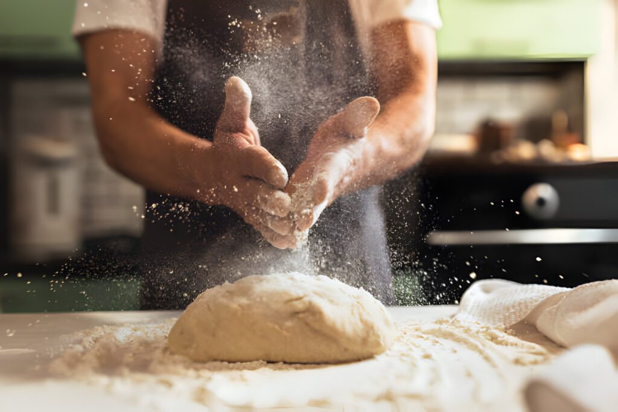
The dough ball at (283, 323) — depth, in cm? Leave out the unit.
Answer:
90.9
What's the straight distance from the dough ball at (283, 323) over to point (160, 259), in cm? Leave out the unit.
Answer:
33.6
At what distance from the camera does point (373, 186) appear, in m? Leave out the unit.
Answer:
1.199
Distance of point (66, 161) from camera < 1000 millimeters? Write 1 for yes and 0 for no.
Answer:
0
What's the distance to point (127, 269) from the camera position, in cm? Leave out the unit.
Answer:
120.1
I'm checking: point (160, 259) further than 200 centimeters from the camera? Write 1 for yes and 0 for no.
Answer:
0
